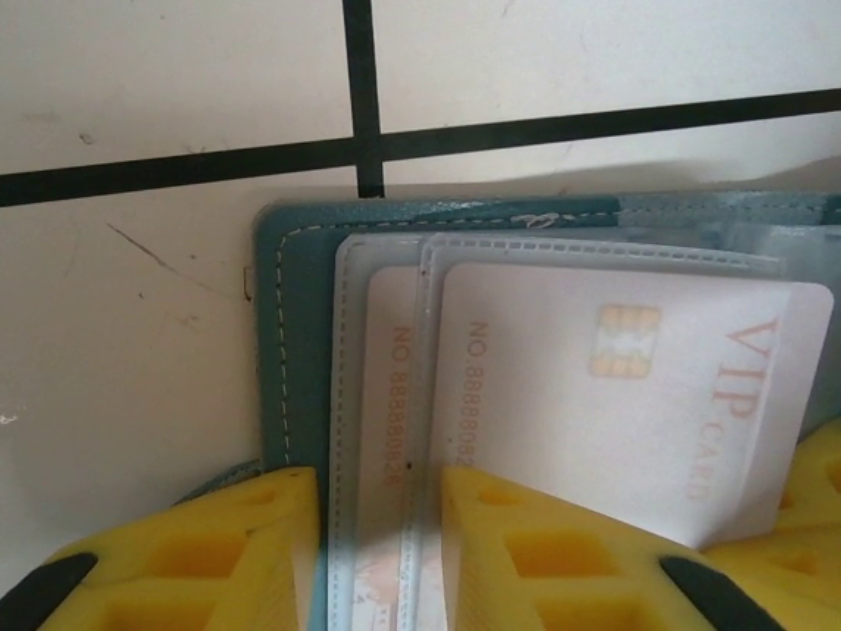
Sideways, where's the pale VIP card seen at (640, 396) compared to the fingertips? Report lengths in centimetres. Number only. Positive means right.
+4.0

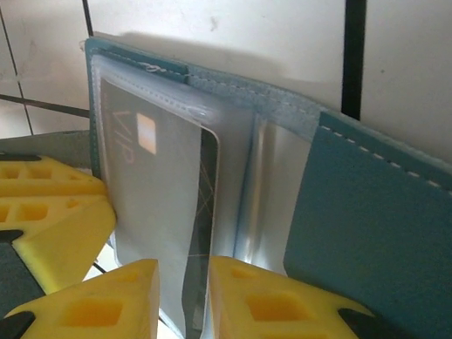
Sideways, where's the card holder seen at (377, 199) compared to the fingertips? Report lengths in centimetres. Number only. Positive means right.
+3.4

